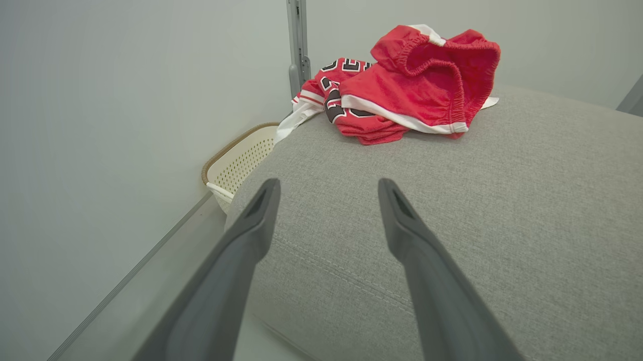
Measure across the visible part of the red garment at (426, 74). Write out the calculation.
True span ≈ 16.1 cm
Opposite edges: (374, 57), (489, 94)
Span in the image = √((489 − 374)² + (94 − 57)²) = 121 px
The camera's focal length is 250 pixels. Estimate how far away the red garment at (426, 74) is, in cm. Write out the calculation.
Distance = focal length × true span / span in the image = 250 × 16.1 / 121 = 33.3 cm
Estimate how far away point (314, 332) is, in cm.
25.6
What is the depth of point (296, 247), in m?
0.248
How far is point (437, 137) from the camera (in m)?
0.321
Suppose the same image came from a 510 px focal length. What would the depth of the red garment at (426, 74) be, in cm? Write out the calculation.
Distance = focal length × true span / span in the image = 510 × 16.1 / 121 = 67.9 cm
